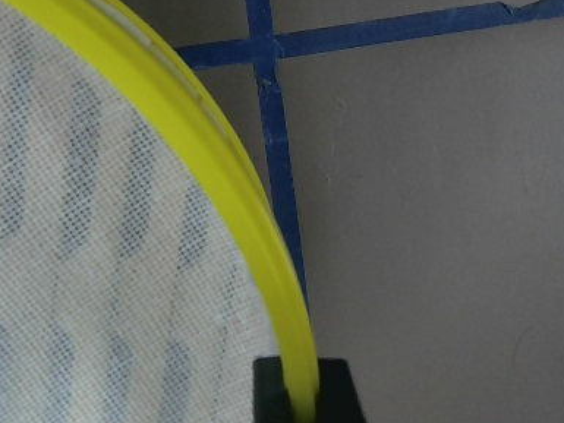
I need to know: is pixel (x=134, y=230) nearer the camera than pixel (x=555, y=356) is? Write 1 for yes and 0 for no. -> 1
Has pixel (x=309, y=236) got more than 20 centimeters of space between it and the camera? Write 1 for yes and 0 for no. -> 1
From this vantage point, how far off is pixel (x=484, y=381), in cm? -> 32.5 centimeters
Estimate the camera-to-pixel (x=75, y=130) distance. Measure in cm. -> 14.6 centimeters
